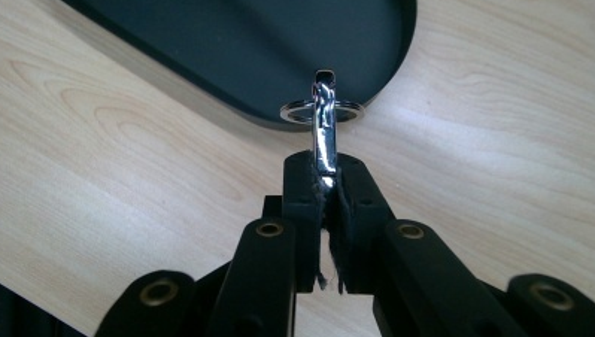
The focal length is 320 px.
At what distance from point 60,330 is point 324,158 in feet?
0.83

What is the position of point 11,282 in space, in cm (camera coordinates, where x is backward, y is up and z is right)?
(-22.5, -8.1, -20.2)

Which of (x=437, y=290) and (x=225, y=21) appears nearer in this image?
(x=437, y=290)

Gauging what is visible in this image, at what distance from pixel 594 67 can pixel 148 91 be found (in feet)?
1.04

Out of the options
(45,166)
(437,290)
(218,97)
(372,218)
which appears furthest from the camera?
(45,166)

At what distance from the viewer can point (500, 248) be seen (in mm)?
220

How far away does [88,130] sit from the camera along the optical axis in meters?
0.23

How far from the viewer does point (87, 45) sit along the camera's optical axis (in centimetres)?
23.8

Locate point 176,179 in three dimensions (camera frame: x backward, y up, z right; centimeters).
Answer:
(-22.8, -0.8, -8.6)

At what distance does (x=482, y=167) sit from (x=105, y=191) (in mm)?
266

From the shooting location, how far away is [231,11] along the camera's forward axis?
235 mm

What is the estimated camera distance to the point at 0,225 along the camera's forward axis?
22.9 centimetres

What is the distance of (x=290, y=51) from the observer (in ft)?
0.76

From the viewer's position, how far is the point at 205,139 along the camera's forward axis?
230 mm

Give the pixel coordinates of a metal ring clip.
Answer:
(322, 114)

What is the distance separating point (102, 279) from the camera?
0.22 meters

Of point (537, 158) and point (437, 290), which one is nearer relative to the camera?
point (437, 290)

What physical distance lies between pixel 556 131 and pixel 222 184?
23.6 cm
